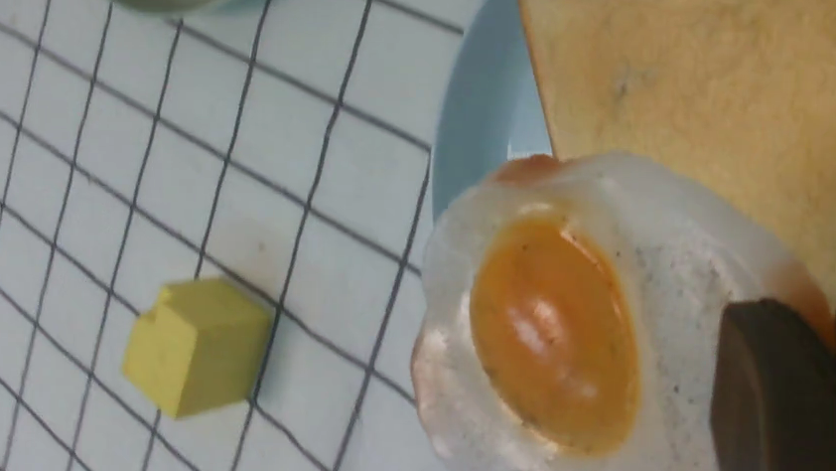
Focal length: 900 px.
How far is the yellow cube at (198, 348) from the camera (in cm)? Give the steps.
Physical size ≈ 5.0 cm
Opposite edges: (156, 402), (243, 293)
Apparent size = √((243 - 156)² + (402 - 293)²) = 139 px
Depth = focal length · physical size / apparent size = 900 · 5.0 / 139 = 32.4 cm
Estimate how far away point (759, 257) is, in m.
0.118
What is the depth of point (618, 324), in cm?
13.0
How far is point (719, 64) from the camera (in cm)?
20.4
